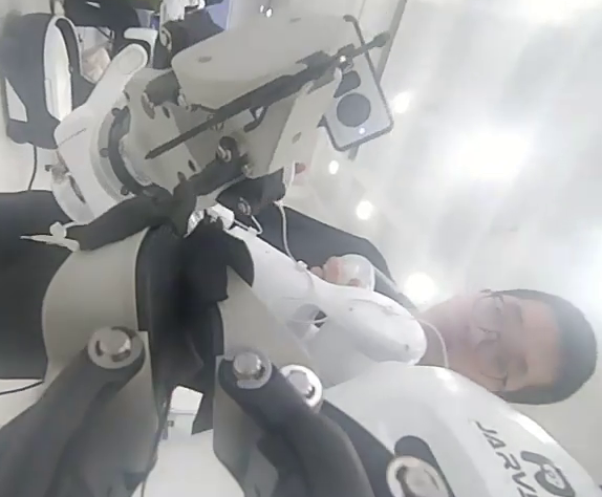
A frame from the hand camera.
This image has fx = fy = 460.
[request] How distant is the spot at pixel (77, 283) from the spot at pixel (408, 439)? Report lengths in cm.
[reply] Estimated: 31 cm.
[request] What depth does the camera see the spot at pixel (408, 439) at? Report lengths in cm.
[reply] That's 37 cm.
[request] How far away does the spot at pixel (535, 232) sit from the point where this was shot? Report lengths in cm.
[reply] 566 cm.
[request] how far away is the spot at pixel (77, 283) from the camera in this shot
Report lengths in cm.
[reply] Roughly 12 cm.
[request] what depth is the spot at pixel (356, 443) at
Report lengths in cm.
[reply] Roughly 8 cm from the viewpoint.
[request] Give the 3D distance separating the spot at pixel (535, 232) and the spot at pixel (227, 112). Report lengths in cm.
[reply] It comes to 600 cm.
